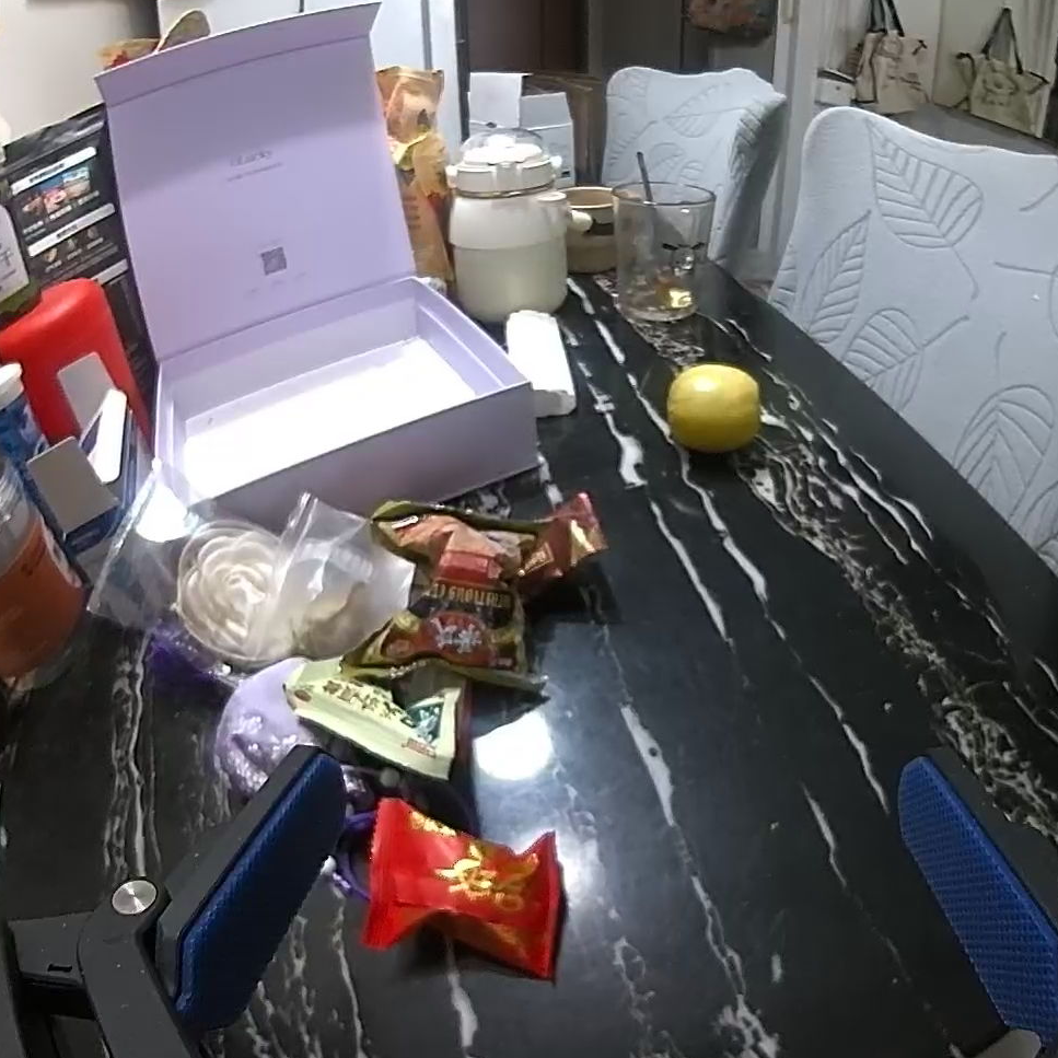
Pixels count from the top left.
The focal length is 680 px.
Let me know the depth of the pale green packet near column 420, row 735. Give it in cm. Looks like 22.2 cm.
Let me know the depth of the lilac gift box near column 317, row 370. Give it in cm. Looks like 49.1 cm.
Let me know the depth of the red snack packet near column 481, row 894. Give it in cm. Looks like 19.2 cm.
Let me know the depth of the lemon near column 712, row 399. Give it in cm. Looks like 38.2 cm.
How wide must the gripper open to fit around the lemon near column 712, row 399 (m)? It's about 0.054 m across.
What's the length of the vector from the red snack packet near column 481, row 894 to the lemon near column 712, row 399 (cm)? Roughly 29.0 cm.
